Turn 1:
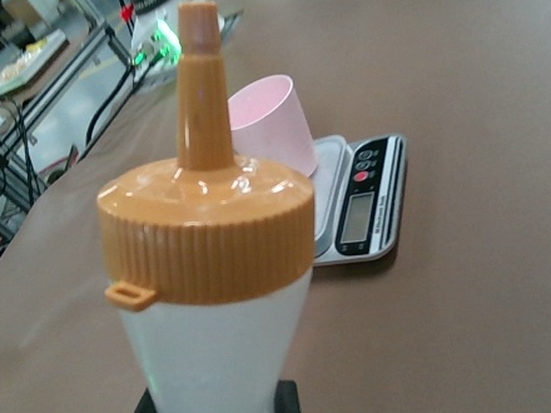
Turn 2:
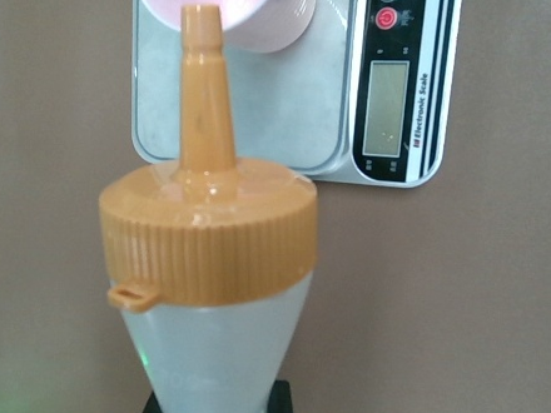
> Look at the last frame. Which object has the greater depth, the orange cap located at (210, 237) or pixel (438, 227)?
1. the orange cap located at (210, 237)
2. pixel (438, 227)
2. pixel (438, 227)
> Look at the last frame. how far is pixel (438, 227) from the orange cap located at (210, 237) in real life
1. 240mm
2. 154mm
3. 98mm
1. 240mm
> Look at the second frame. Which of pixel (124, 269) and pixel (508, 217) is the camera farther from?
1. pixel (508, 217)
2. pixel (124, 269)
1. pixel (508, 217)
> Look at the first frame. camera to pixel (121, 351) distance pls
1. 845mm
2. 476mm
2. 476mm
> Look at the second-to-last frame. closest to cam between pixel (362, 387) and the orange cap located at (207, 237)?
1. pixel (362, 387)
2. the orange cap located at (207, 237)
2. the orange cap located at (207, 237)
